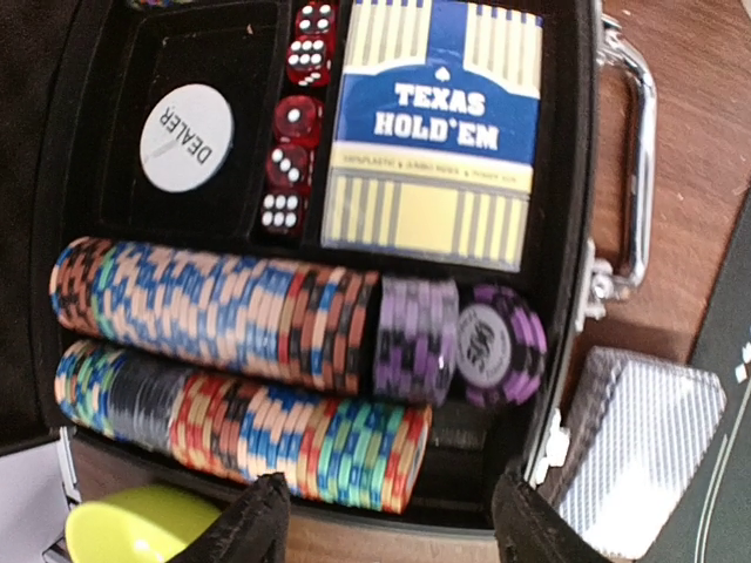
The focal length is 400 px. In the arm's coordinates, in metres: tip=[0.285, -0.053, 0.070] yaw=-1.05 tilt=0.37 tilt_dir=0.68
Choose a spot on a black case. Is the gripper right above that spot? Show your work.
Black case: at (100, 102)
Going straight down, the gripper lands at: (396, 455)
Gap right in the image ≈ -0.122 m
Gap up in the image ≈ 0.129 m
Image right, in the arm's axes = (cos(yaw), sin(yaw)) = (cos(-1.05), sin(-1.05)) = (0.498, -0.867)
Image up, in the arm's axes = (-sin(yaw), cos(yaw)) = (0.867, 0.498)
Move = gap right × image right + gap up × image up = -0.122 × (0.498, -0.867) + 0.129 × (0.867, 0.498) = (0.051, 0.170) m
New position = tip + move = (0.285, -0.053) + (0.051, 0.170) = (0.336, 0.117) m
Distance to move = √(0.051² + 0.170²) = 0.177 m
Lined up (within 0.02 m)? 0.177 ≥ 0.02, so no
